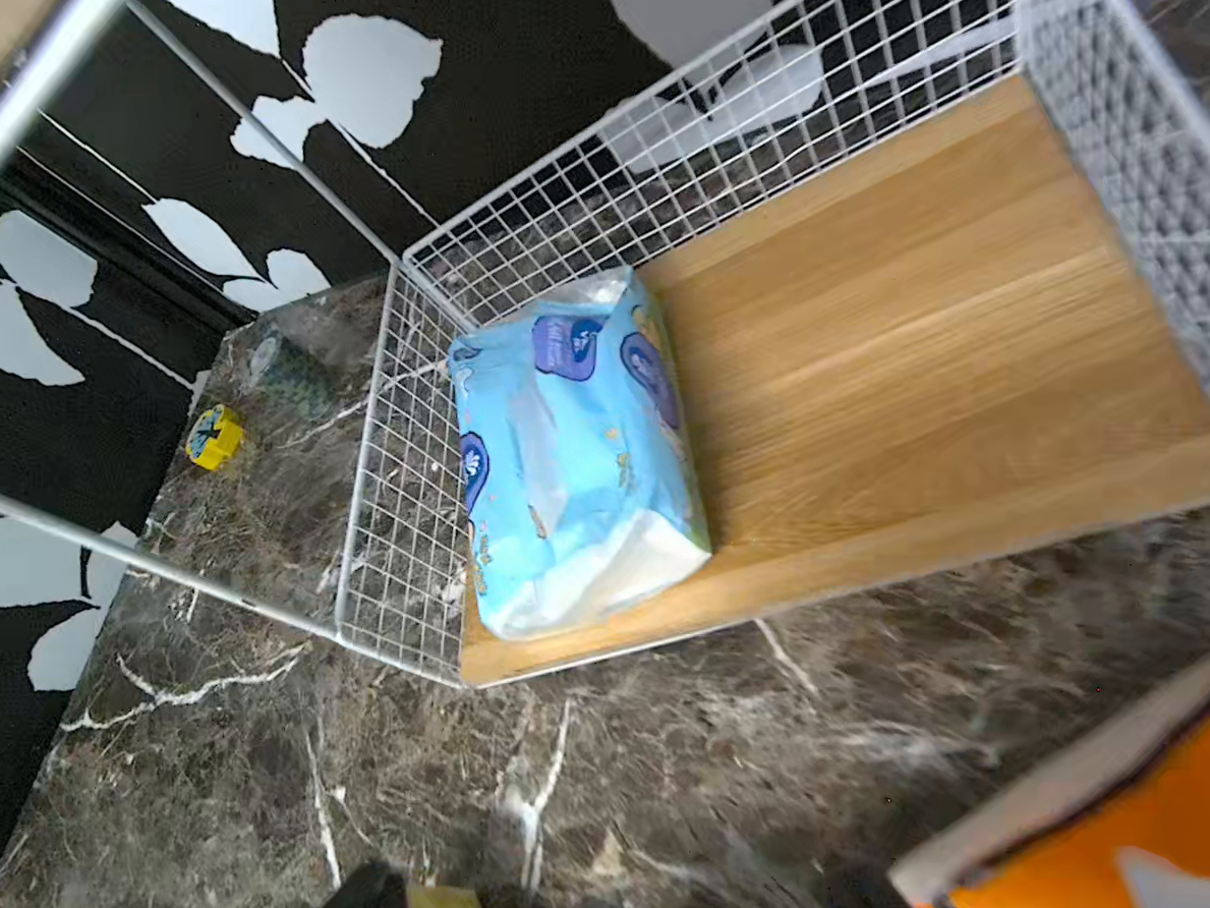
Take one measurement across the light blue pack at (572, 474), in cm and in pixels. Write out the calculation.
Real size ~ 14.3 cm
Endpoints: (537, 299), (601, 618)
Size in pixels = sqrt((601 - 537)**2 + (618 - 299)**2) = 325 px
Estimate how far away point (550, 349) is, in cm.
29.6
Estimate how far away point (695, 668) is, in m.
0.270
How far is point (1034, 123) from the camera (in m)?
0.271
